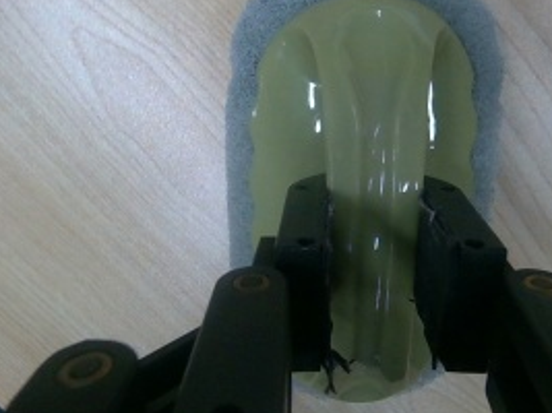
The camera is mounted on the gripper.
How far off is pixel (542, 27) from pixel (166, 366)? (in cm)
14.4 cm
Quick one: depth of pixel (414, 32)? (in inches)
3.3 in
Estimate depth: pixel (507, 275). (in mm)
70 mm
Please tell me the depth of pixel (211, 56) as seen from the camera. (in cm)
14.6 cm
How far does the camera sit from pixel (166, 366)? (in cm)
6.8 cm
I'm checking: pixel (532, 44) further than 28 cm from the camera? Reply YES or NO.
NO
